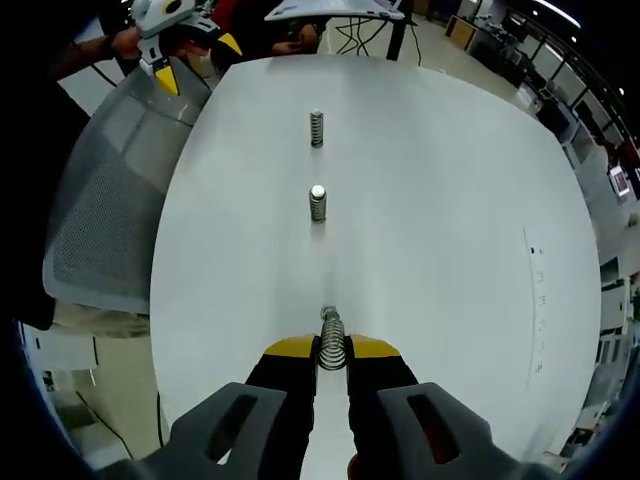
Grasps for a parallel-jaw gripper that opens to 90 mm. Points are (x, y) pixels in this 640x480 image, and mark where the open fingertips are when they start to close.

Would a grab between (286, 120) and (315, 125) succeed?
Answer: No

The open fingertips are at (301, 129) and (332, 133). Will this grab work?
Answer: Yes

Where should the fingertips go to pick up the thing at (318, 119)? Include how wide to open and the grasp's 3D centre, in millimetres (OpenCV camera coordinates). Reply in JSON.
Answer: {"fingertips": [[302, 127], [332, 134]], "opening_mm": 40, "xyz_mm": [-12, -141, 236]}

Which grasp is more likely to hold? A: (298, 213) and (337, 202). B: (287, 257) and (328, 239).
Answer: A

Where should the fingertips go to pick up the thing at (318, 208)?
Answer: [[299, 208], [336, 207]]

